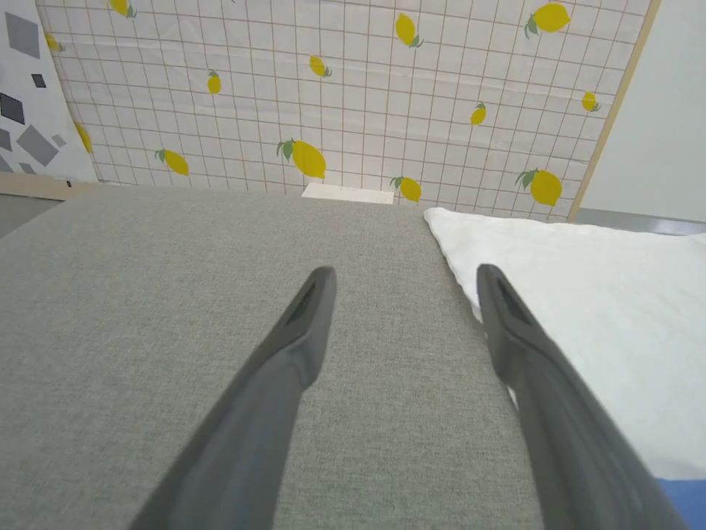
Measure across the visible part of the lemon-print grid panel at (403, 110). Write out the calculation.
Actual size ≈ 128.5 cm
Edge pixels: (70, 110), (612, 110)
Size in pixels = 612 - 70 = 542 px
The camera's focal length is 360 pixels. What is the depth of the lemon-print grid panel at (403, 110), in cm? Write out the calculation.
Depth = focal length * actual size / size in pixels = 360 * 128.5 / 542 = 85.4 cm
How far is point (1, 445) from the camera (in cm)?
16.1
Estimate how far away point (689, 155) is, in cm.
100.9
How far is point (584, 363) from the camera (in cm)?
22.5
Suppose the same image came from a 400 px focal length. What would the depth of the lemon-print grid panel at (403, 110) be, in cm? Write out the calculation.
Depth = focal length * actual size / size in pixels = 400 * 128.5 / 542 = 94.8 cm
